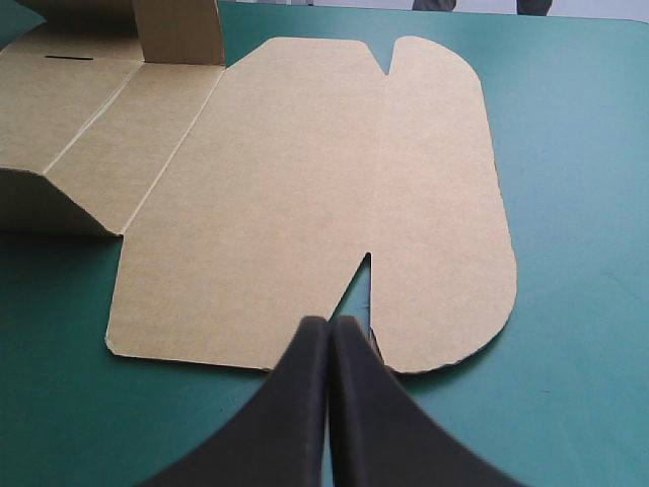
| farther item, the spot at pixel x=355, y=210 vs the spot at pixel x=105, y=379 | the spot at pixel x=355, y=210 |
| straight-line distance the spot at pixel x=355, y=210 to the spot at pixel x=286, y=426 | 318 millimetres |
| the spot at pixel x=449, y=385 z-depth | 281 millimetres |
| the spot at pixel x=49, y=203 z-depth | 320 millimetres |
